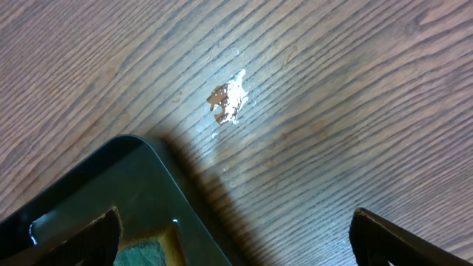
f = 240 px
If the arm must grab whichever item is horizontally nearer the left edge of the image, which does it take, the brown spill at (228, 100) or the green-and-yellow sponge at (148, 251)? -> the green-and-yellow sponge
If the image is read out row by row starting from the top, is the brown spill at (228, 100) reached before the green-and-yellow sponge at (148, 251)? -> yes
If the green-and-yellow sponge at (148, 251) and the brown spill at (228, 100) were both pushed rightward across the camera's view, which of the brown spill at (228, 100) or the green-and-yellow sponge at (148, 251) would be in the lead? -> the brown spill
